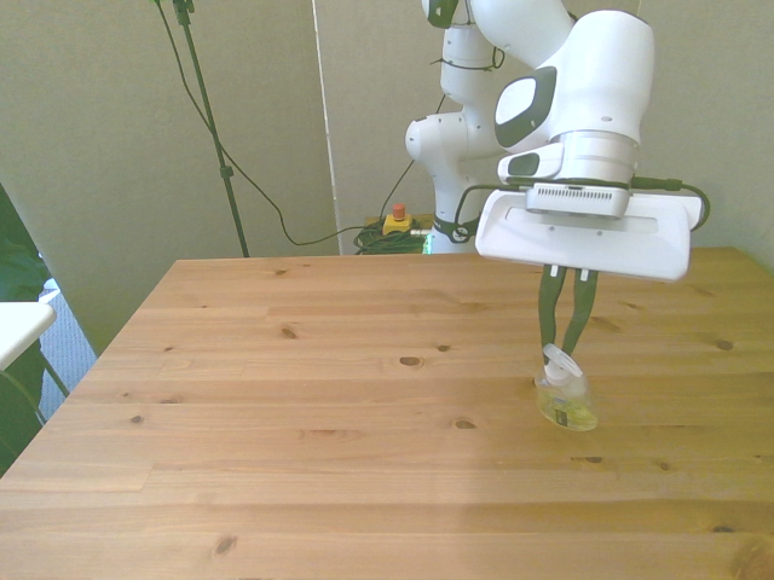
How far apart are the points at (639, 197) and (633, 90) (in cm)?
9.9
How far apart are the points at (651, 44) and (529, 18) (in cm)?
22.8
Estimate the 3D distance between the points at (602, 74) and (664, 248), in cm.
17.1
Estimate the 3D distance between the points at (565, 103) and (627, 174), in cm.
9.4
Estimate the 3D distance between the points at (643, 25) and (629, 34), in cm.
2.0
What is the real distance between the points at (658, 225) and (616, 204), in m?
0.041
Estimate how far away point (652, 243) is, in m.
0.432
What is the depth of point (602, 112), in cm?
44.1
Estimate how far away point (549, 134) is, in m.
0.497
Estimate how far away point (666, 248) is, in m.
0.426
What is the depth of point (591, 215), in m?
0.460
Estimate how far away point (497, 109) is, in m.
0.550
